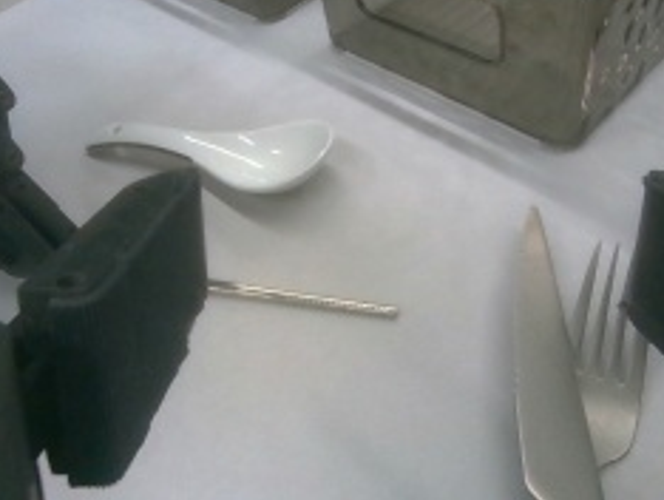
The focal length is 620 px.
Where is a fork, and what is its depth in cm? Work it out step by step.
Pixel: (611, 365)
Edge pixels: (591, 261), (629, 450)
Size in pixels = sqrt((629 - 591)**2 + (450 - 261)**2) = 193 px
Actual size ~ 6.3 cm
Depth = focal length * actual size / size in pixels = 620 * 6.3 / 193 = 20.2 cm
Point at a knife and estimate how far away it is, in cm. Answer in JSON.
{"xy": [551, 424], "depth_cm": 16.8}
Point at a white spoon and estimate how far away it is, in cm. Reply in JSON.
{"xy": [265, 160], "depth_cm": 27.1}
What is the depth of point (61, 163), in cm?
29.7
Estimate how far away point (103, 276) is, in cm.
6.7
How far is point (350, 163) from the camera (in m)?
0.270
